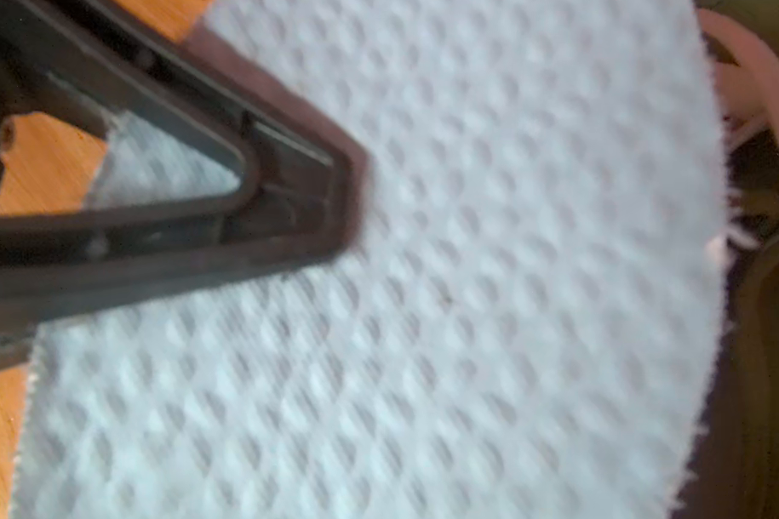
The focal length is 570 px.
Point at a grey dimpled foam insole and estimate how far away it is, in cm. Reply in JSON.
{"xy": [345, 485], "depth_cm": 6.9}
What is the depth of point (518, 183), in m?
0.07
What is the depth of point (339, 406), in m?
0.07
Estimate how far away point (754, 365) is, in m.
0.15
